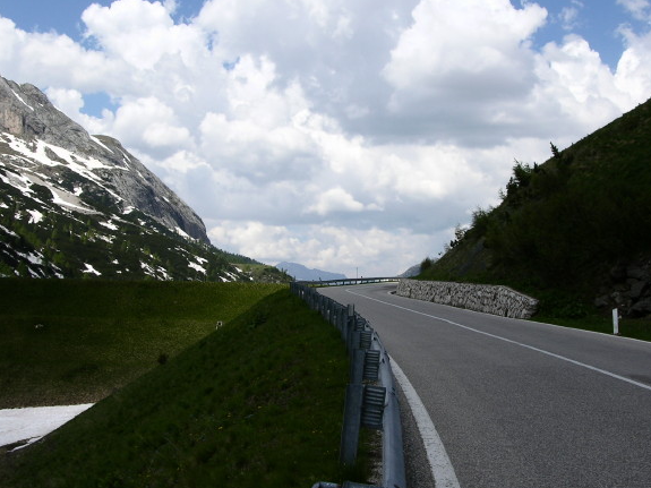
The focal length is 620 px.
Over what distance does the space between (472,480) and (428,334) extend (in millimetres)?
12180

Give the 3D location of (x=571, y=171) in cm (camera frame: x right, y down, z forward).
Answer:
(1340, -395, 3379)

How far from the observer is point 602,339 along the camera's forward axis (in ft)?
52.4

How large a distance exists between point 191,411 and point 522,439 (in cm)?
811

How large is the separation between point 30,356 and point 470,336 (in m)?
35.4

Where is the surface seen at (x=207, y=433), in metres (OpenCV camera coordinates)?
(-1.80, 2.88, 9.51)

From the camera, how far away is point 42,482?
12958mm

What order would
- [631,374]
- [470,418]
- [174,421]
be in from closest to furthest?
[470,418]
[631,374]
[174,421]

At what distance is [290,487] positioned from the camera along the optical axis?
216 inches

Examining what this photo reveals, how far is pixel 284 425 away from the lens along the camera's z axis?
774 centimetres

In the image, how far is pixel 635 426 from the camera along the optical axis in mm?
6600

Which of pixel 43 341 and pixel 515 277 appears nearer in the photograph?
pixel 515 277

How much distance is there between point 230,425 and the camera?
9266 millimetres

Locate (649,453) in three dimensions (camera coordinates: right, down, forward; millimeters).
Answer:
(2907, 1880, 5628)

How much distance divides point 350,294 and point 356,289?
13.7 m

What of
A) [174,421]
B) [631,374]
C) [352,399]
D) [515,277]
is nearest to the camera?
[352,399]

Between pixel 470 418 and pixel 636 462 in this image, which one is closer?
pixel 636 462

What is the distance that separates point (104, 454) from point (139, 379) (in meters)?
13.1

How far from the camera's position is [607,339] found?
16005 mm

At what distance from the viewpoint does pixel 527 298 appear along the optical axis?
2391 cm

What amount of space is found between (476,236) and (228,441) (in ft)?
126

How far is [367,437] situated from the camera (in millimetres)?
6590

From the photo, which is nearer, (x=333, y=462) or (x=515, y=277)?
(x=333, y=462)
